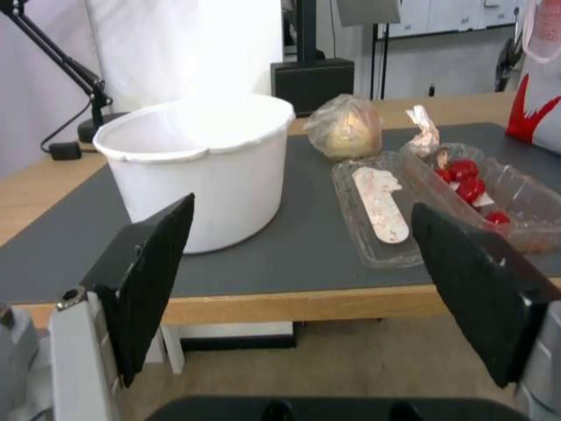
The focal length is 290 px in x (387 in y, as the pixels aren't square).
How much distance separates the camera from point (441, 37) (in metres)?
2.73

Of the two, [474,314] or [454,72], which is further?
[454,72]

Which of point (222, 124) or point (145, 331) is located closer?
point (145, 331)

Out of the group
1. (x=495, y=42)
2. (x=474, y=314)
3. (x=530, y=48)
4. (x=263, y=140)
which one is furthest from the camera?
(x=495, y=42)

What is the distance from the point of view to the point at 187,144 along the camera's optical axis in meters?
0.43

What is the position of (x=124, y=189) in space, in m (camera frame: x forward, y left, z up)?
(0.298, 0.165, 0.018)

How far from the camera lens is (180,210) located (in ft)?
0.36

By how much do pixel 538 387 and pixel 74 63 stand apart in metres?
0.86

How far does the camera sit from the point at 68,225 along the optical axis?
1.178 feet

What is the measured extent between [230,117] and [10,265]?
296 mm

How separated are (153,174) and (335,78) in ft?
1.80

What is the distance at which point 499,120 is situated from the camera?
23.81 inches

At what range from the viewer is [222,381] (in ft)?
3.60

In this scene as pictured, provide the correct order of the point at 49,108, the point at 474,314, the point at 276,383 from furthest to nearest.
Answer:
1. the point at 276,383
2. the point at 49,108
3. the point at 474,314

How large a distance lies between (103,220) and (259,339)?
0.94m

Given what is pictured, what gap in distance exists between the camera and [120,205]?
0.40 meters

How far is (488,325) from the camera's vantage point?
8.3 centimetres

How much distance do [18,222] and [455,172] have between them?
0.59 meters

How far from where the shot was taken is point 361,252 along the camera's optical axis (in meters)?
0.28

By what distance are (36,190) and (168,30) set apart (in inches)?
20.18

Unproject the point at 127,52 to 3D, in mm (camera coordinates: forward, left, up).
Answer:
(845, 459, 360)

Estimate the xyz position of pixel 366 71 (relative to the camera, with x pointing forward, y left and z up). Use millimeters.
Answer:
(2812, -864, 1048)
